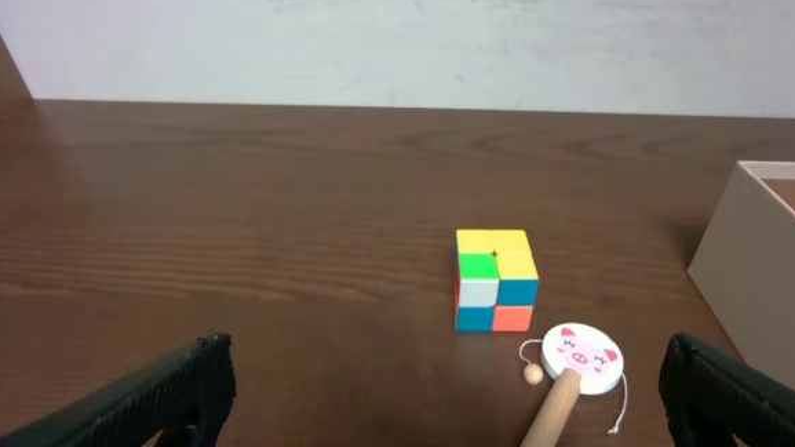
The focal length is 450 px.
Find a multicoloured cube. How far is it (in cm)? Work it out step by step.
Location: (498, 280)
Opposite edges: (496, 231), (496, 330)
Span in the image = 330 - 231 = 99 px
Actual span ≈ 6.7 cm
Depth = focal length × actual span / span in the image = 450 × 6.7 / 99 = 30.5 cm
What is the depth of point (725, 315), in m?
0.308
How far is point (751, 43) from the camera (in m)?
0.566
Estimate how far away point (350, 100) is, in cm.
61.3
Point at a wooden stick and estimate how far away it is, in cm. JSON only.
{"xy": [553, 414], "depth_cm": 24.5}
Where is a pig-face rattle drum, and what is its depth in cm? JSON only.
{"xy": [583, 362], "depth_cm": 27.5}
